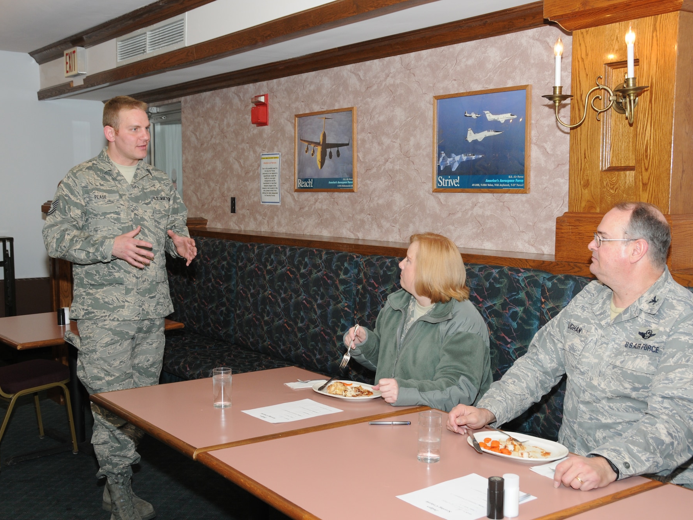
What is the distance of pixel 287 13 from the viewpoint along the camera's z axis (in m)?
3.67

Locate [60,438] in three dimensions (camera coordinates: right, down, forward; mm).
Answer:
(-1725, 1075, 3987)

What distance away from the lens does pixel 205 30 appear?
430 cm

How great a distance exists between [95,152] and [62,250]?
4560 mm

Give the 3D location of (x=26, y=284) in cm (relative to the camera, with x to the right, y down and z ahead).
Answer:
(-319, 24, 659)

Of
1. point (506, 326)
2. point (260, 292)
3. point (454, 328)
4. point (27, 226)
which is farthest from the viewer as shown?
point (27, 226)

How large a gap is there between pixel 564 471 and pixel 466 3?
228cm

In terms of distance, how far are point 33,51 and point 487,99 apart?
4908 millimetres

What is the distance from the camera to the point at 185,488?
3339 millimetres

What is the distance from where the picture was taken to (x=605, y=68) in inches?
100

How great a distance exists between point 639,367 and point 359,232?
2.48m

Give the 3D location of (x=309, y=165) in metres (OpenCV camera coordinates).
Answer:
(-0.26, -0.65, 4.55)

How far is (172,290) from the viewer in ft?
16.6

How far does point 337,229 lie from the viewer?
4.38m

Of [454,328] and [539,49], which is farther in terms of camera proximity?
[539,49]

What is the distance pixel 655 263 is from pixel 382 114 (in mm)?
2357

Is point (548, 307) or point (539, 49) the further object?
point (539, 49)

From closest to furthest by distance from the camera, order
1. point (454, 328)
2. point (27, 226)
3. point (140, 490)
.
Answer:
point (454, 328) → point (140, 490) → point (27, 226)

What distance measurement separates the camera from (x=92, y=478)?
349cm

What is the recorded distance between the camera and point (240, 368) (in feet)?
12.6

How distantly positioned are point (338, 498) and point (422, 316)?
3.68ft

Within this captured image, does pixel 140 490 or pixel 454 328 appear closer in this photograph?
pixel 454 328

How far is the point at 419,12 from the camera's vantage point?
10.5 feet
